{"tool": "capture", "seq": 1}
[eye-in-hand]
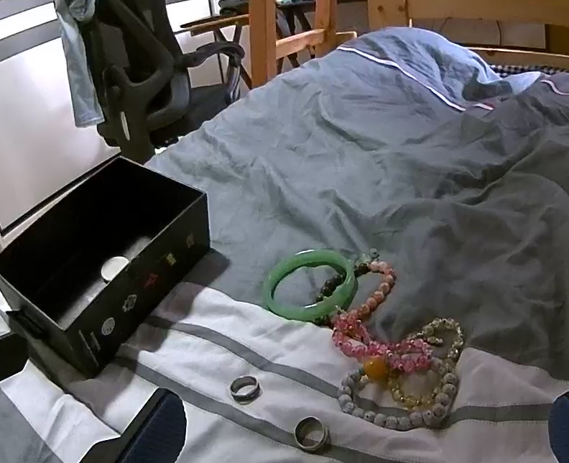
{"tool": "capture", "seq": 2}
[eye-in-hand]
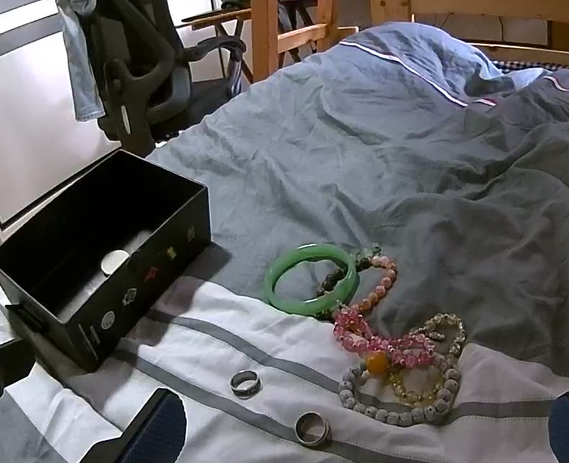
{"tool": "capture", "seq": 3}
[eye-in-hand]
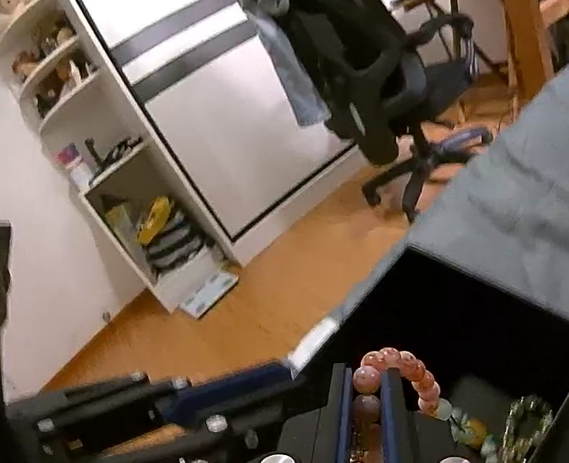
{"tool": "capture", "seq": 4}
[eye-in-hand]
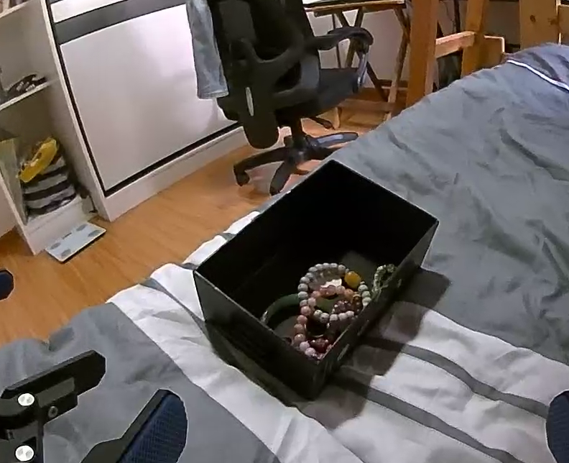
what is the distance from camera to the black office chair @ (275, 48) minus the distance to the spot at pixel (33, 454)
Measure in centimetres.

About 140.0 centimeters

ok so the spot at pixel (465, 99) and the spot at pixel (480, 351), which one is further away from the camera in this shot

The spot at pixel (465, 99)

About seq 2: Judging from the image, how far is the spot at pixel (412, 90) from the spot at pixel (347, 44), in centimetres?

About 15.6 centimeters

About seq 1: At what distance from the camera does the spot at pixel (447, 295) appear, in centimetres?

About 30.8 centimeters

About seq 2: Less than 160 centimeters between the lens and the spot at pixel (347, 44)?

Yes

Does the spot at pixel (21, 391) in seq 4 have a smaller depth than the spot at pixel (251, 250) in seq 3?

Yes

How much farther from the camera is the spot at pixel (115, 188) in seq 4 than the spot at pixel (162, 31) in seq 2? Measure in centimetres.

64.1 centimeters

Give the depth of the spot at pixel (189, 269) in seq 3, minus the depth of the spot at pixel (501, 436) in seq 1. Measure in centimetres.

194.0 centimeters

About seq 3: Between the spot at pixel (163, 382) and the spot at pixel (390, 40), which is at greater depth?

The spot at pixel (390, 40)

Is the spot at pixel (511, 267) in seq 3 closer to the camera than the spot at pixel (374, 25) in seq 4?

Yes

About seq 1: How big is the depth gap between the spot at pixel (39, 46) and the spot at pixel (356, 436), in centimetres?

About 161.2 centimeters

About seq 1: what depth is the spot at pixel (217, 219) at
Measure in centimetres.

About 45.0 centimeters

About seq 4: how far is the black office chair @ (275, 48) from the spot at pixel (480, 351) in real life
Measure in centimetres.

About 144.4 centimeters

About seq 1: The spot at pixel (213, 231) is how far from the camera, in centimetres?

About 43.9 centimeters

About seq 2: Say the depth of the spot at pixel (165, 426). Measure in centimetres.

About 9.8 centimeters

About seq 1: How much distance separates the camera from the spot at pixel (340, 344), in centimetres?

About 29.6 centimeters

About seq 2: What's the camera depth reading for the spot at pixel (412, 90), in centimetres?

About 62.1 centimeters

